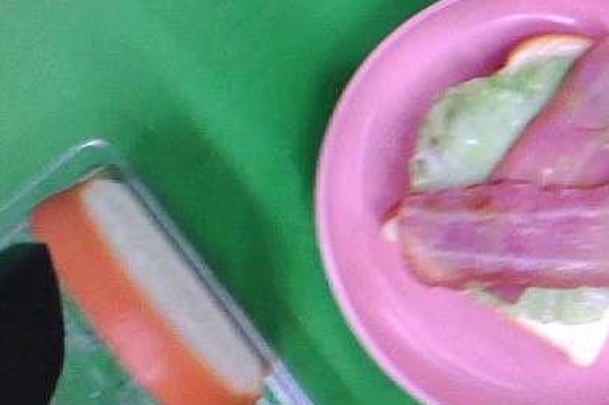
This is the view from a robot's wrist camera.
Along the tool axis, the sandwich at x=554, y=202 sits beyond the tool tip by 7.7 inches.
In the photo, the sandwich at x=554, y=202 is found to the right of the gripper.
